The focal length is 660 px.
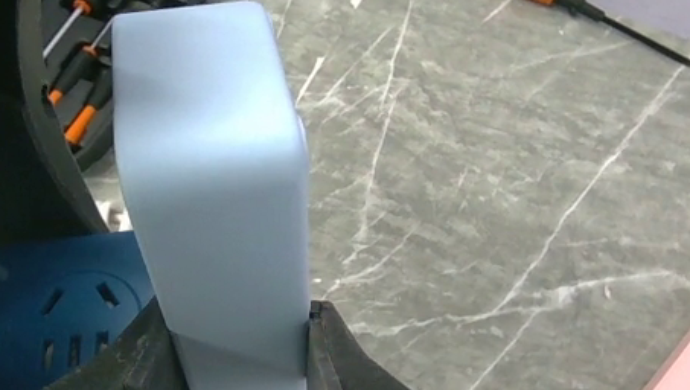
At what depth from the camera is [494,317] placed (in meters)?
0.448

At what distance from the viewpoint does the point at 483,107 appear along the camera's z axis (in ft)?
1.754

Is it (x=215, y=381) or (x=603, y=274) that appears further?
(x=603, y=274)

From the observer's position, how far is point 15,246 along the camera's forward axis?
162mm

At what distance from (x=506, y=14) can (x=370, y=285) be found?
28.0cm

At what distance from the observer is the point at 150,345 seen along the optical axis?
0.344 ft

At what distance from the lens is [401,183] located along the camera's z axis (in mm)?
492

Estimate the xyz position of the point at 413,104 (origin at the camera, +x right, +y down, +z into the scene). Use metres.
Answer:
(0.051, -0.070, 0.529)

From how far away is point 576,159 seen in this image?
0.519m

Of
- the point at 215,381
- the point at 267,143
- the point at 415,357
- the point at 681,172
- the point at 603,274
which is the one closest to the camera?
the point at 267,143

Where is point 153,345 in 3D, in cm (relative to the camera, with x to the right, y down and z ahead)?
(-3.2, 2.5, 10.5)

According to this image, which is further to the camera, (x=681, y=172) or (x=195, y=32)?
(x=681, y=172)

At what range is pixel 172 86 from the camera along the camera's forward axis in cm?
9.7

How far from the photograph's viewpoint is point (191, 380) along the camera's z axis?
0.407 ft

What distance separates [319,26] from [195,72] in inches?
18.75

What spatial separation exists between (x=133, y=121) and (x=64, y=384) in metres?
0.039

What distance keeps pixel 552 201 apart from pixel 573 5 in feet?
0.625

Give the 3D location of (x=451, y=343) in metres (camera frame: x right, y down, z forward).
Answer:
(0.068, 0.097, 0.436)

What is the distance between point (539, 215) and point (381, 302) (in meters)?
0.136

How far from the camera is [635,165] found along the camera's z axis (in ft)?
1.710

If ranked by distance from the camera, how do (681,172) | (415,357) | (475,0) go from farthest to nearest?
(475,0), (681,172), (415,357)

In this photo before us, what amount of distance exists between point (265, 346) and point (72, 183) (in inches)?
3.12

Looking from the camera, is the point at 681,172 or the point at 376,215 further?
the point at 681,172
